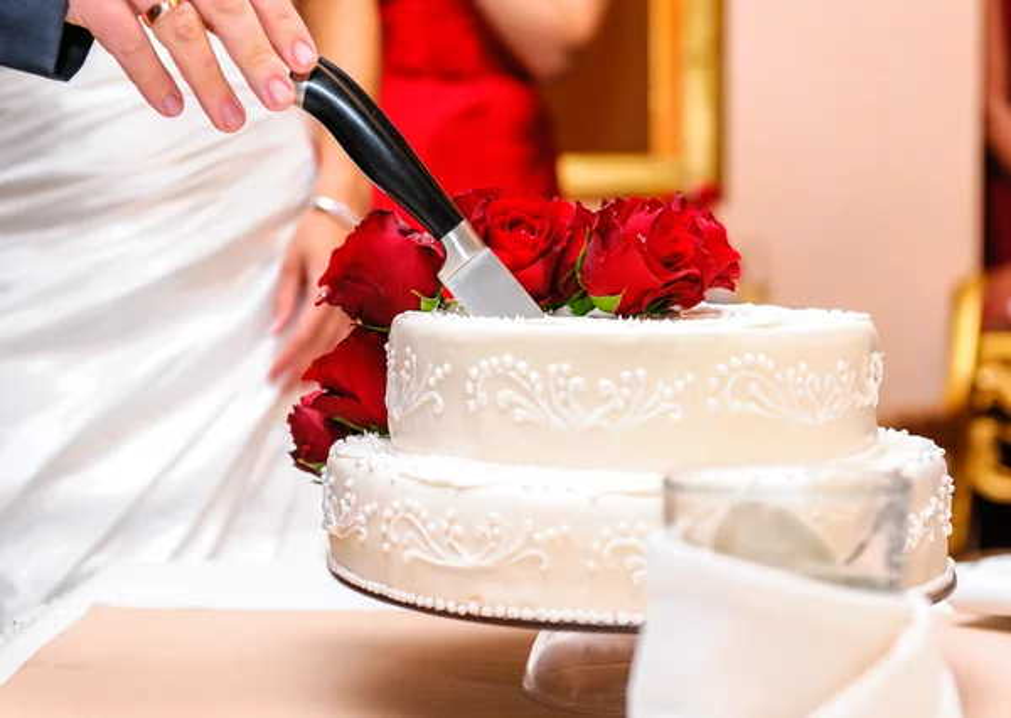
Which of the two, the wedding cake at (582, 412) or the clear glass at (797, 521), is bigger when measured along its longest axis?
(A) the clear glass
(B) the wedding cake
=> B
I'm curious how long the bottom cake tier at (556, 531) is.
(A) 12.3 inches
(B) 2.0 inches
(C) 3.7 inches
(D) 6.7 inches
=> A
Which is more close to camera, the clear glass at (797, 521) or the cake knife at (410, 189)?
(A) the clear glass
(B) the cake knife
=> A
